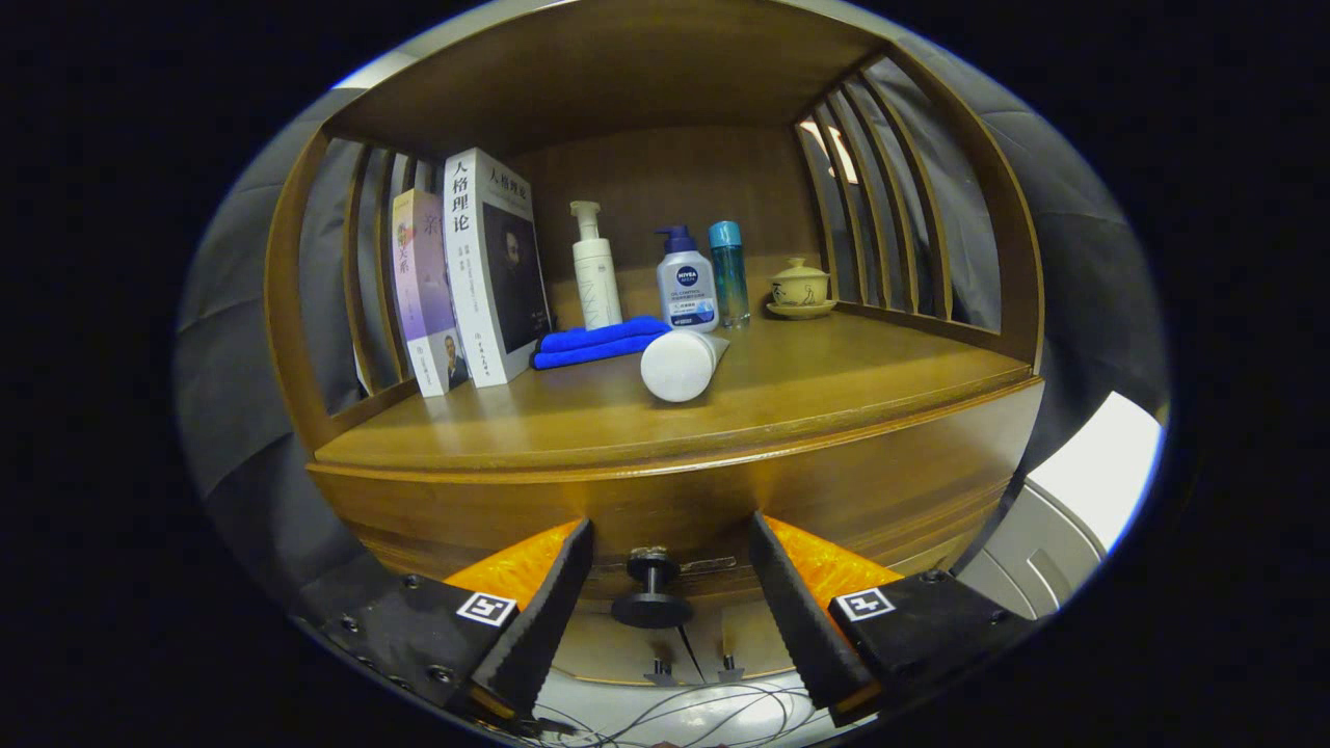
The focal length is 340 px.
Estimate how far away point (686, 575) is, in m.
0.148
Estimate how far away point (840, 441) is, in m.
0.130
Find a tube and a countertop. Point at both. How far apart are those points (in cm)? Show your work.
Tube: at (682, 364), depth ~ 16.7 cm
Countertop: at (831, 396), depth ~ 15.9 cm
Difference across the image ~ 7.8 cm
Depth difference = 16.7 - 15.9 = 0.8 cm
Straight-line distance = sqrt(difference across the image**2 + depth difference**2) = sqrt(7.8**2 + 0.8**2) = 7.8 cm
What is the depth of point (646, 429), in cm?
15.6
